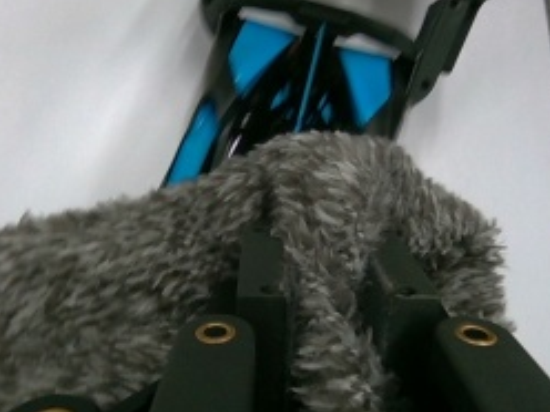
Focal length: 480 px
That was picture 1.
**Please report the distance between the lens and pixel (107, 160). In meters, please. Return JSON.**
{"answer_m": 0.163}

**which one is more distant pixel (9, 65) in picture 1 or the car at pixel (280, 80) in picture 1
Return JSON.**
{"answer": "pixel (9, 65) in picture 1"}

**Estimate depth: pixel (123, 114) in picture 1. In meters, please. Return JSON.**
{"answer_m": 0.175}

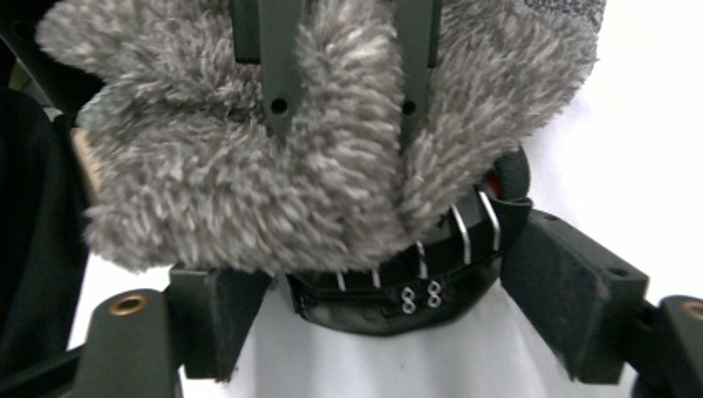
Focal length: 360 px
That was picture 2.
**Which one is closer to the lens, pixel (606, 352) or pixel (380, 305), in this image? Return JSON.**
{"answer": "pixel (606, 352)"}

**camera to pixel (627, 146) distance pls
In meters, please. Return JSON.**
{"answer_m": 0.130}

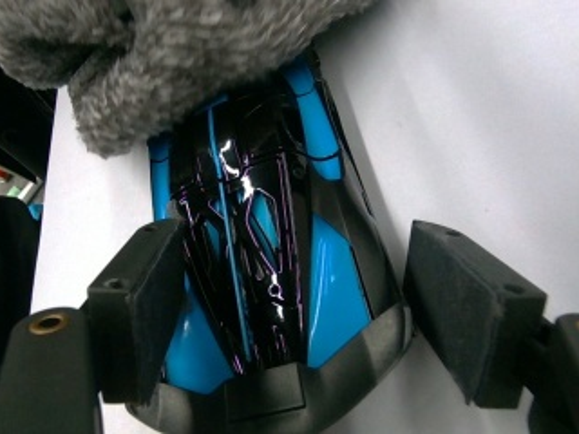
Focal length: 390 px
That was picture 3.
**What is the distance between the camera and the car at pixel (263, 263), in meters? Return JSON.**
{"answer_m": 0.086}

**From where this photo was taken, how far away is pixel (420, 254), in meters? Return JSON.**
{"answer_m": 0.086}

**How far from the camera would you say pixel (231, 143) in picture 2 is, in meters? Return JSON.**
{"answer_m": 0.061}

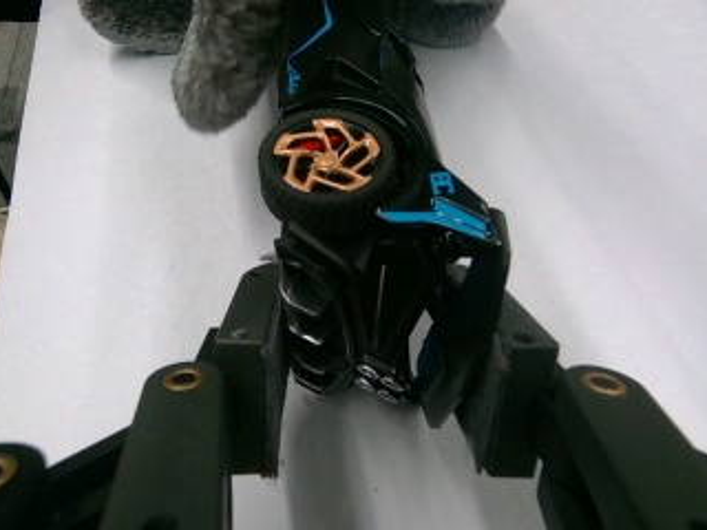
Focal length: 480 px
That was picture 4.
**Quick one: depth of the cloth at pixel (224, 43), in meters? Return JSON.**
{"answer_m": 0.120}

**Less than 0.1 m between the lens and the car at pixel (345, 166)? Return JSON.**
{"answer": true}

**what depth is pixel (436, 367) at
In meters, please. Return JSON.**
{"answer_m": 0.081}

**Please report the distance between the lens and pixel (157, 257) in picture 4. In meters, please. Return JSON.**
{"answer_m": 0.141}

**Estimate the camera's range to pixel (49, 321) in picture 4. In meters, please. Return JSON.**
{"answer_m": 0.128}

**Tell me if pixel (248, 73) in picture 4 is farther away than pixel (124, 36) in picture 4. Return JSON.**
{"answer": false}

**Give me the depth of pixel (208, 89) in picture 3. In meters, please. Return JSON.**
{"answer_m": 0.105}

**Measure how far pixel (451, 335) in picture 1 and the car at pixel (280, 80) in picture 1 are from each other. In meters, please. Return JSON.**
{"answer_m": 0.106}

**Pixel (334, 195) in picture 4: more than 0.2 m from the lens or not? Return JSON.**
{"answer": false}

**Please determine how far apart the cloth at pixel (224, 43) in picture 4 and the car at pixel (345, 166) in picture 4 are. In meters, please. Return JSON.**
{"answer_m": 0.071}

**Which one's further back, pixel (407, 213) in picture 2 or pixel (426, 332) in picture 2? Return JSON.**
{"answer": "pixel (426, 332) in picture 2"}

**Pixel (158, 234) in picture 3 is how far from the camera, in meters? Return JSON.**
{"answer_m": 0.080}

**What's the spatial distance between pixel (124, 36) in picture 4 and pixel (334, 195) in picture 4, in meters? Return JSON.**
{"answer_m": 0.166}

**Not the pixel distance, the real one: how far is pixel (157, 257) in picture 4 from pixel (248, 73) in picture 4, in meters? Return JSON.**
{"answer_m": 0.060}

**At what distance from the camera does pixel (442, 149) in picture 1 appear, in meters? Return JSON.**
{"answer_m": 0.185}

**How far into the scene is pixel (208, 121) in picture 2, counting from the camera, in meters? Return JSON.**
{"answer_m": 0.066}

